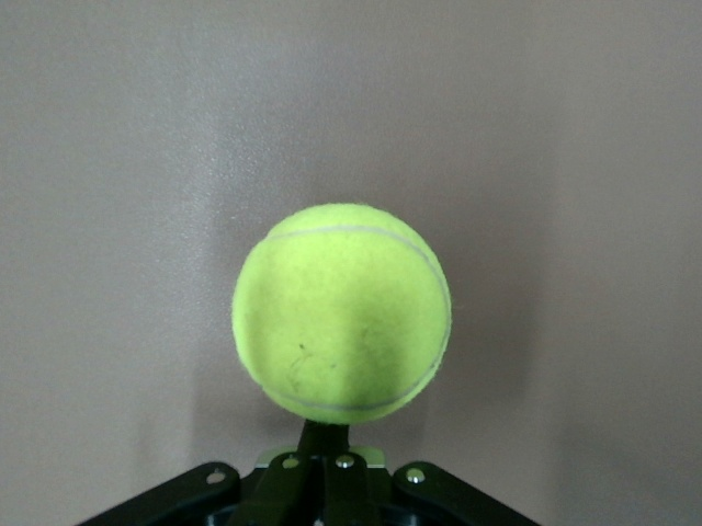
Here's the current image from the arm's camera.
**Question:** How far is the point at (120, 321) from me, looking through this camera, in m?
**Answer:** 0.148

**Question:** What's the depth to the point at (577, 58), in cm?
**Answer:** 15.6

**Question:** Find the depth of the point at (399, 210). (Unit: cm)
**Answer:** 15.4

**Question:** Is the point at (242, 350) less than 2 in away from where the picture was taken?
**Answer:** no

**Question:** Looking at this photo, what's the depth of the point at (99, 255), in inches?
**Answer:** 5.8

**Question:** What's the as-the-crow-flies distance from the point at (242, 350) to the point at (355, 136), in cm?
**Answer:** 8.5

